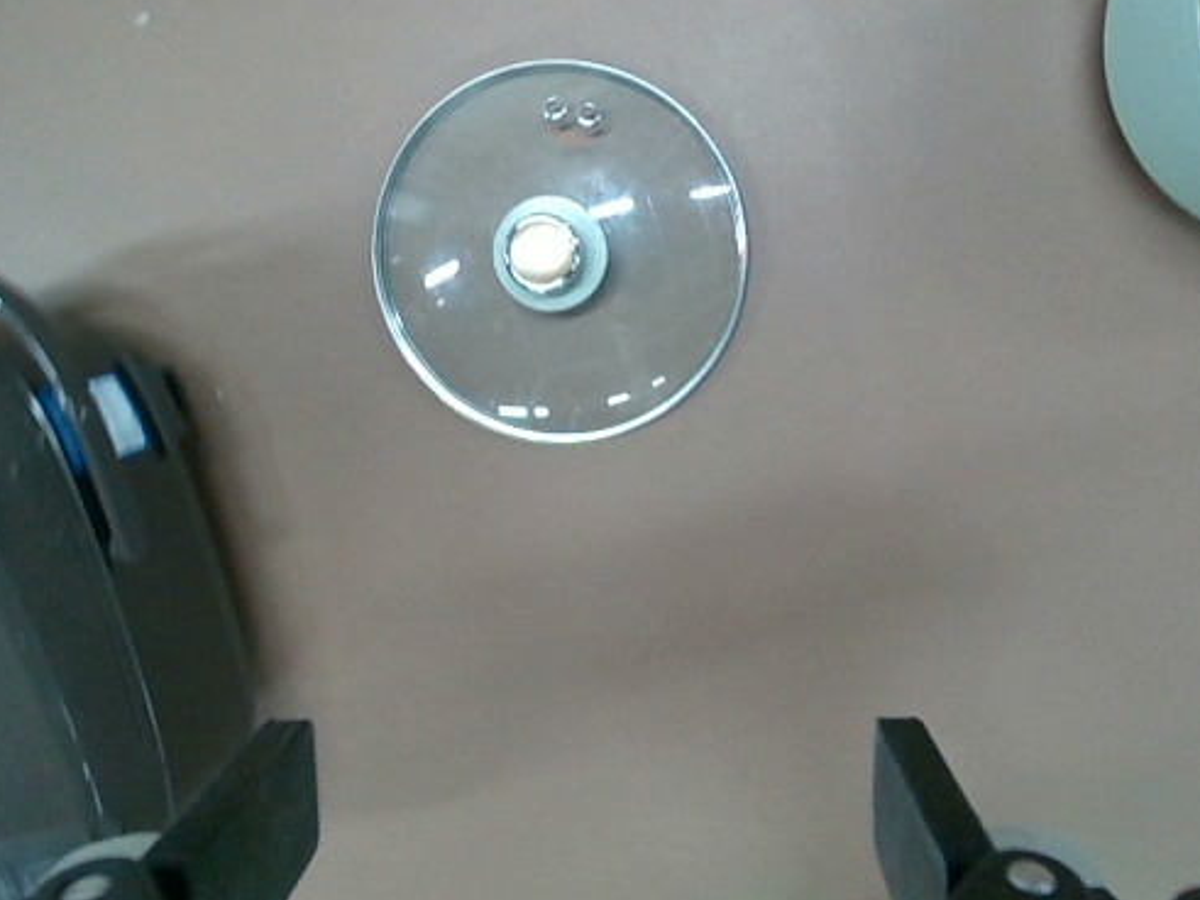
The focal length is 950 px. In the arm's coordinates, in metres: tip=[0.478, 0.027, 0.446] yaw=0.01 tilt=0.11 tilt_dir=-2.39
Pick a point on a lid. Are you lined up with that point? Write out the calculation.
Lid: pixel (560, 253)
Going straight down, the gripper lands at: (697, 366)
Error right in the picture: about -0.075 m
Error up in the picture: about 0.075 m
Picture right, in the arm's axes = (cos(yaw), sin(yaw)) = (cos(0.01), sin(0.01)) = (1.000, 0.010)
Picture up, in the arm's axes = (-sin(yaw), cos(yaw)) = (-0.010, 1.000)
Move = error right * picture right + error up * picture up = -0.075 * (1.000, 0.010) + 0.075 * (-0.010, 1.000) = (-0.076, 0.074) m
Goal = tip + move = (0.478, 0.027) + (-0.076, 0.074) = (0.402, 0.101) m
Distance to move = sqrt((-0.076)^2 + 0.074^2) = 0.106 m
Lined up (within 0.02 m)? 0.106 >= 0.02, so no
